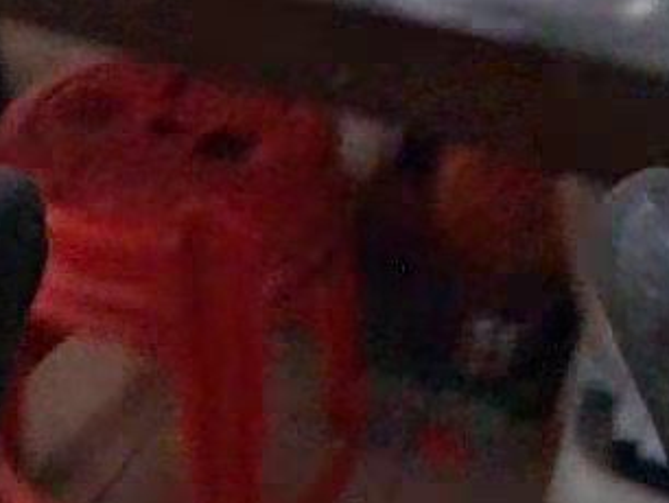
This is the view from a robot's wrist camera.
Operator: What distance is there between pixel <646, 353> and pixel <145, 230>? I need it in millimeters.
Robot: 534
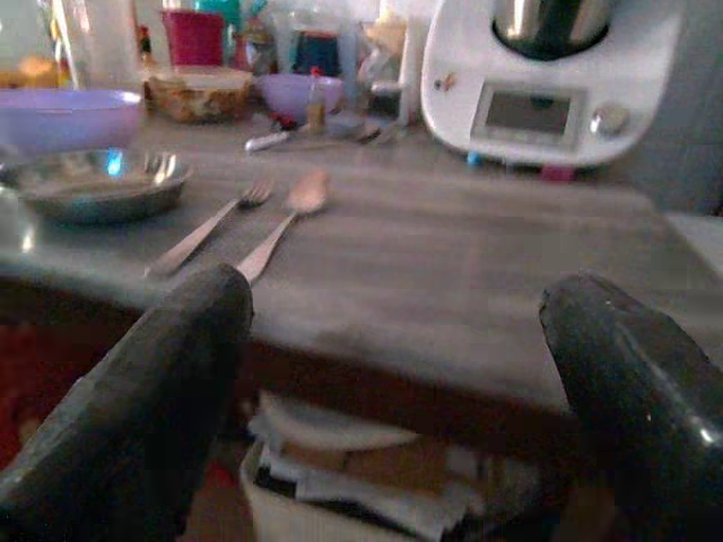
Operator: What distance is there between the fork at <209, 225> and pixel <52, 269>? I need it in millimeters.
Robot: 98
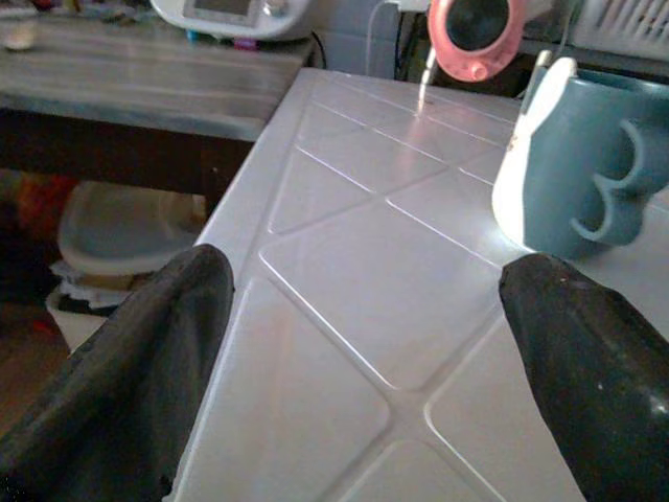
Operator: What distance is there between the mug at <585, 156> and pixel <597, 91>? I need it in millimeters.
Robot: 28
